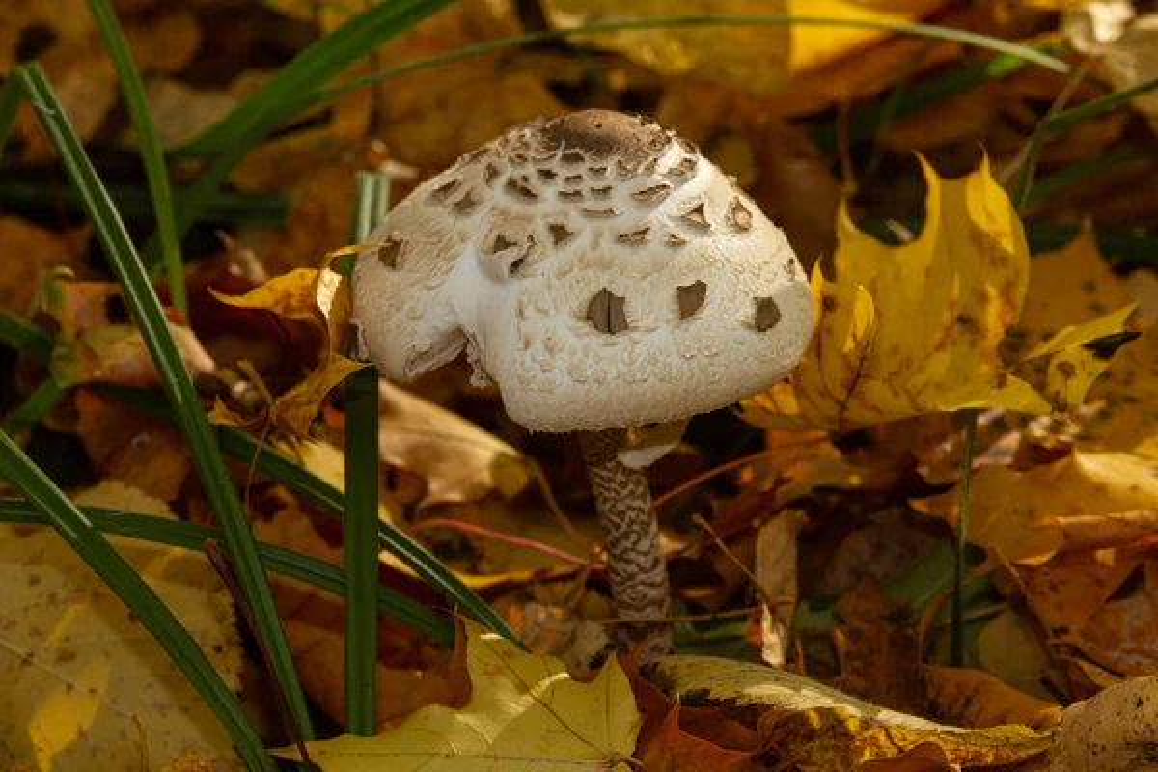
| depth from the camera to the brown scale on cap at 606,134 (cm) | 38.3 |
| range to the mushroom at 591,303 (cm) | 36.8 |
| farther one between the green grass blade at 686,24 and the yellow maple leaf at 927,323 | green grass blade |
